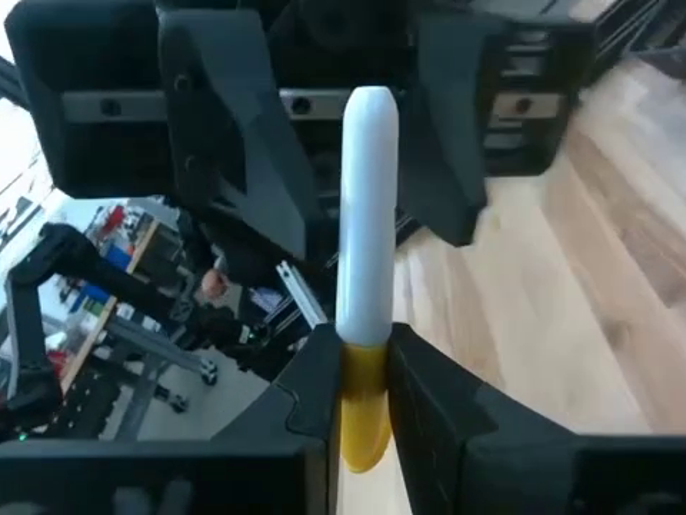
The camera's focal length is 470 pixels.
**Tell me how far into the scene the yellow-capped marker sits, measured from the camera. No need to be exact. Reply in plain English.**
The depth is 4 inches.

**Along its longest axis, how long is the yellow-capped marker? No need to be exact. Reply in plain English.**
Roughly 3 inches at its longest.

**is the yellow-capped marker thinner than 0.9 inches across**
yes

